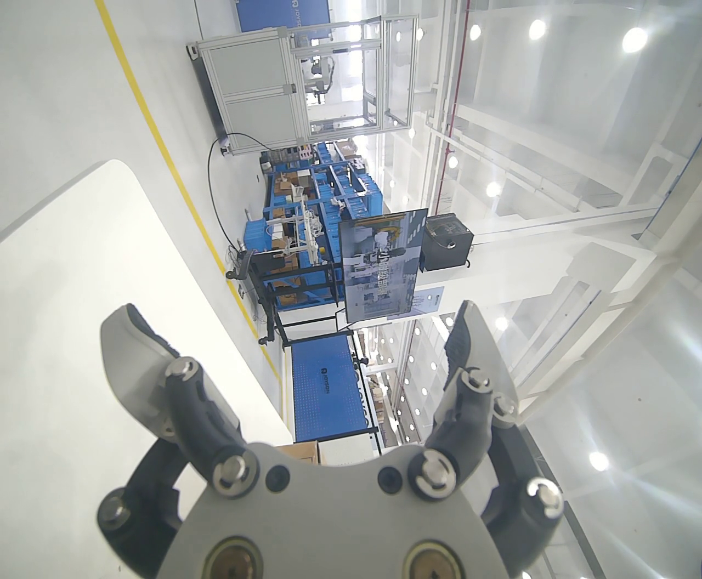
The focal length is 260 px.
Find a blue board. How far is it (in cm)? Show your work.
Pixel: (325, 391)
Edges: (313, 340), (332, 435)
Size in the image = √((332 - 313)² + (435 - 340)²) = 97 px
True size ≈ 144.4 cm
Depth = focal length × true size / size in the image = 260 × 144.4 / 97 = 387.1 cm
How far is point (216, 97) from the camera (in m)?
2.372
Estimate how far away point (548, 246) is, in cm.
379.3
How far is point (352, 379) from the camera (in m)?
3.753
